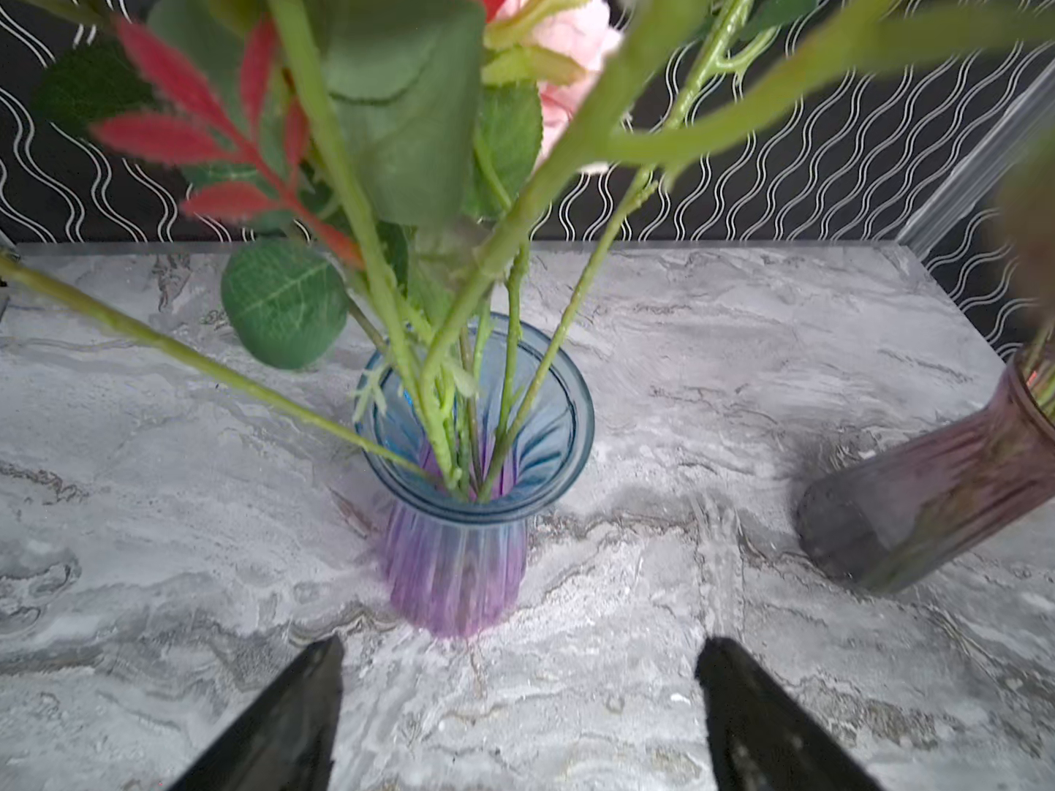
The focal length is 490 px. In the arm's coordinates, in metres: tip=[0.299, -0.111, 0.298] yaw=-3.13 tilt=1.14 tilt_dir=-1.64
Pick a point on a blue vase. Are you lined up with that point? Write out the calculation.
Blue vase: pixel (471, 561)
Going straight down, the gripper lands at: (449, 786)
Offset right in the picture ≈ -0.001 m
Offset up in the picture ≈ 0.097 m
Picture right, in the arm's axes = (cos(yaw), sin(yaw)) = (cos(-3.13), sin(-3.13)) = (-1.000, -0.012)
Picture up, in the arm's axes = (-sin(yaw), cos(yaw)) = (0.012, -1.000)
Move = offset right · picture right + offset up · picture up = -0.001 · (-1.000, -0.012) + 0.097 · (0.012, -1.000) = (0.002, -0.097) m
New position = tip + move = (0.299, -0.111) + (0.002, -0.097) = (0.301, -0.208) m
Distance to move = √(0.002² + (-0.097)²) = 0.097 m
Lined up (within 0.02 m)? 0.097 ≥ 0.02, so no
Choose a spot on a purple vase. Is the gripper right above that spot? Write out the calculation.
Purple vase: pixel (904, 509)
Going straight down, the gripper lands at: (449, 786)
Offset right in the picture ≈ 0.316 m
Offset up in the picture ≈ 0.149 m
Picture right, in the arm's axes = (cos(yaw), sin(yaw)) = (cos(-3.13), sin(-3.13)) = (-1.000, -0.012)
Picture up, in the arm's axes = (-sin(yaw), cos(yaw)) = (0.012, -1.000)
Move = offset right · picture right + offset up · picture up = 0.316 · (-1.000, -0.012) + 0.149 · (0.012, -1.000) = (-0.314, -0.153) m
New position = tip + move = (0.299, -0.111) + (-0.314, -0.153) = (-0.015, -0.264) m
Distance to move = √((-0.314)² + (-0.153)²) = 0.349 m
Lined up (within 0.02 m)? 0.349 ≥ 0.02, so no
